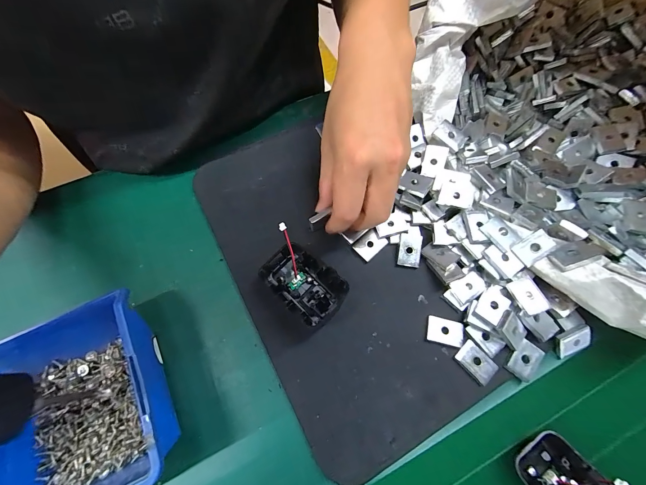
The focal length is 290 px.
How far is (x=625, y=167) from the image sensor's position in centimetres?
25.9

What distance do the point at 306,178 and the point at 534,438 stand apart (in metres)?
0.28

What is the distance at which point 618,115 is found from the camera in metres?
0.28

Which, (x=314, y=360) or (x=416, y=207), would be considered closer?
(x=314, y=360)

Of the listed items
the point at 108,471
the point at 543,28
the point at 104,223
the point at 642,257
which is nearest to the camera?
the point at 108,471

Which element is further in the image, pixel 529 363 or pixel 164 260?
pixel 164 260

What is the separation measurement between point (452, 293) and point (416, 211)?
7.8 centimetres

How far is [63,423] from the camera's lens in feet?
0.67

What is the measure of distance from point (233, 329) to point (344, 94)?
20.0 centimetres

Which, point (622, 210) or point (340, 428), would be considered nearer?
point (340, 428)

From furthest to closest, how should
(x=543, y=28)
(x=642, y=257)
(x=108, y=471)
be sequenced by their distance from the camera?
(x=543, y=28) → (x=642, y=257) → (x=108, y=471)

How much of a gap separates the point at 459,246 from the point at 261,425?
21.4 cm

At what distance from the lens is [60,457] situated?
0.20 metres

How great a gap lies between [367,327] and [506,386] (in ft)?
0.38

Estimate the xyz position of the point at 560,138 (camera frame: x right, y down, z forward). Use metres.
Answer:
(0.237, -0.104, 0.286)

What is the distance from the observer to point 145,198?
0.926 feet

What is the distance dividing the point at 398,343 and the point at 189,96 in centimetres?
25.8

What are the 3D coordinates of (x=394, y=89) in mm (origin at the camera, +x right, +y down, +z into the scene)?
(50, -106, 198)

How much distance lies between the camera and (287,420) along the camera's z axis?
214 mm

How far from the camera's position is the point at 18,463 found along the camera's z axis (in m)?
0.18

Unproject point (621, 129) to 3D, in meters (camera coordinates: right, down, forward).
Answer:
(0.284, -0.107, 0.272)

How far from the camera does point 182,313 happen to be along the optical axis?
0.795 feet

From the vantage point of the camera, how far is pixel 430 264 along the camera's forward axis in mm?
250
